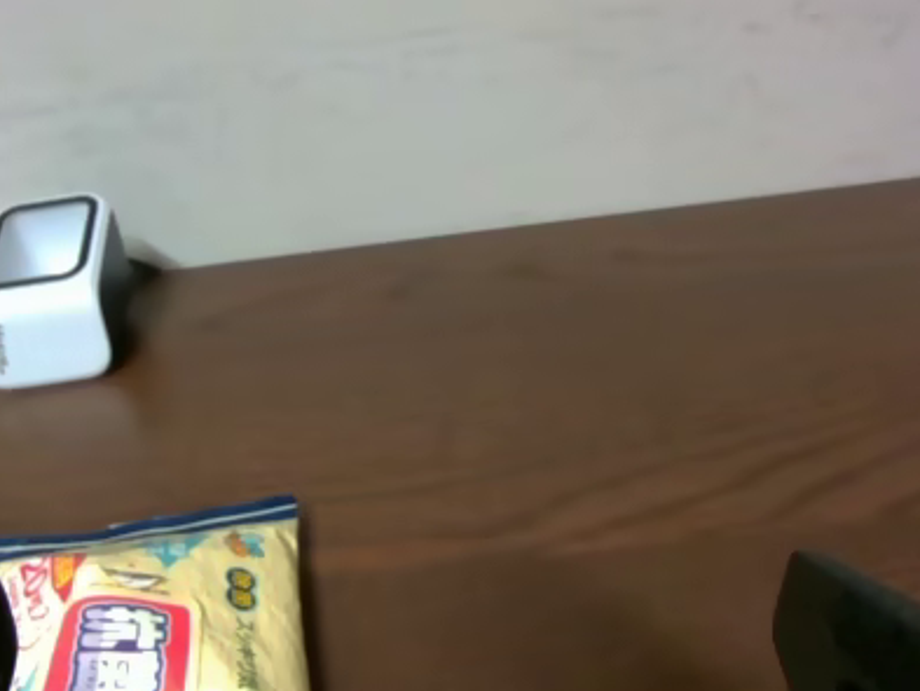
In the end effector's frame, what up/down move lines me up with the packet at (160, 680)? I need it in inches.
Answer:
down 4.6in
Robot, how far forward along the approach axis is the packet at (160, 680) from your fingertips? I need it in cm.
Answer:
about 9.9cm
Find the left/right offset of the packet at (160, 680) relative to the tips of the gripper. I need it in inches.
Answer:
left 2.7in
